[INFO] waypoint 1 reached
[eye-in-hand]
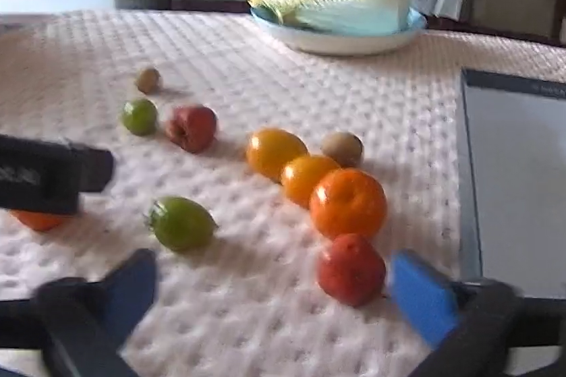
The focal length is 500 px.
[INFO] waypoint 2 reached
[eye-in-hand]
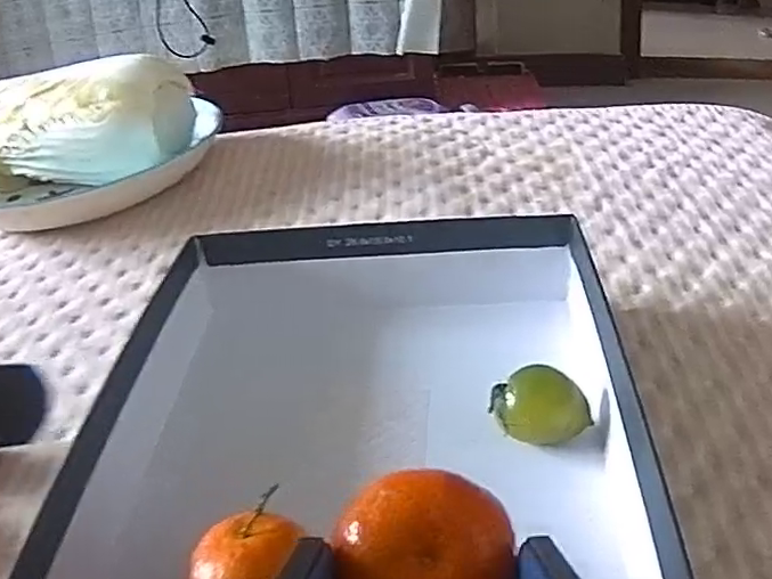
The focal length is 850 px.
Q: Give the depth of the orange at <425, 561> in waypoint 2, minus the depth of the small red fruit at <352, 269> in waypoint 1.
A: -7.4 centimetres
